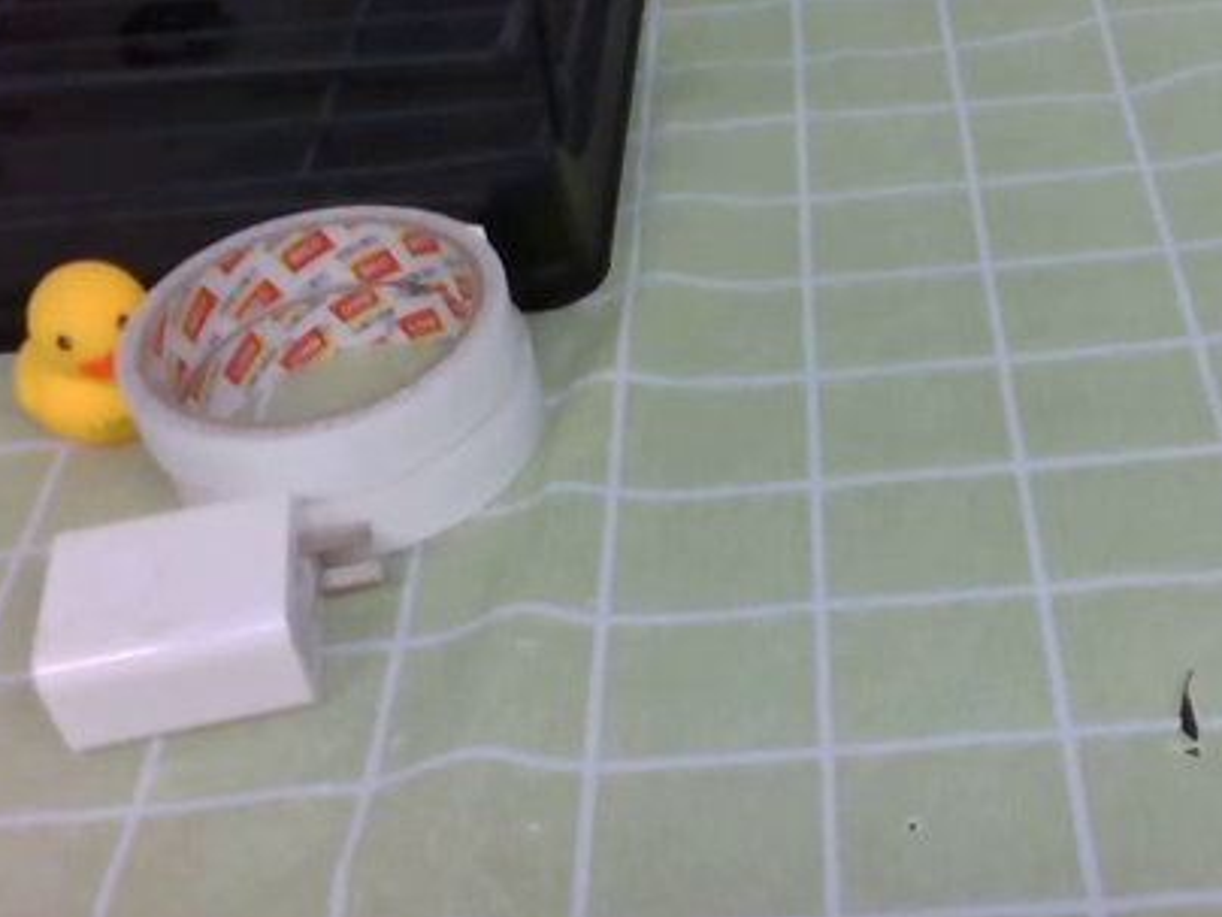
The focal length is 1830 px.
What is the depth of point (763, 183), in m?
0.505
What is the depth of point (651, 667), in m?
0.382
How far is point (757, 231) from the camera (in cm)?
48.8
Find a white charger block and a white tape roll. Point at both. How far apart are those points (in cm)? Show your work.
White charger block: pixel (186, 612), depth ~ 37.5 cm
White tape roll: pixel (285, 307), depth ~ 46.8 cm
Difference across the image ~ 6.8 cm
Depth difference = 46.8 - 37.5 = 9.3 cm
Total distance = sqrt(difference across the image**2 + depth difference**2) = sqrt(6.8**2 + 9.3**2) = 11.5 cm
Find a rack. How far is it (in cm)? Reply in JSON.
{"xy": [291, 4], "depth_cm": 57.9}
